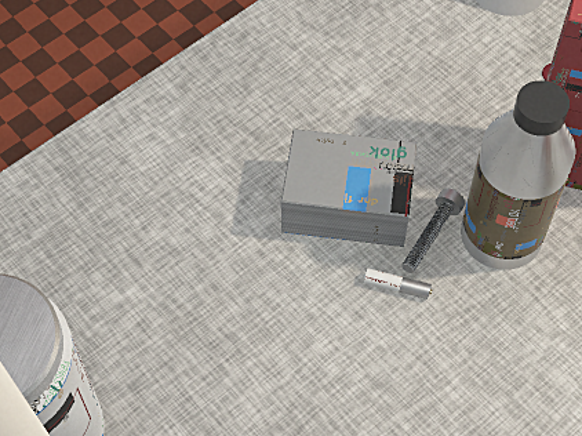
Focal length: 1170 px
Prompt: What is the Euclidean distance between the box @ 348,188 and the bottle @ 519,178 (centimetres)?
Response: 12.4

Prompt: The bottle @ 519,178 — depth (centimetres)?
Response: 69.9

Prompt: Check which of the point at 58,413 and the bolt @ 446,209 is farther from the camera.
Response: bolt @ 446,209

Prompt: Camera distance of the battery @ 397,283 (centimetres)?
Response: 77.6

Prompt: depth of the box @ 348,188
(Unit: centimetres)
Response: 77.6

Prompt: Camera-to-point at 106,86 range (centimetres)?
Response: 180.9

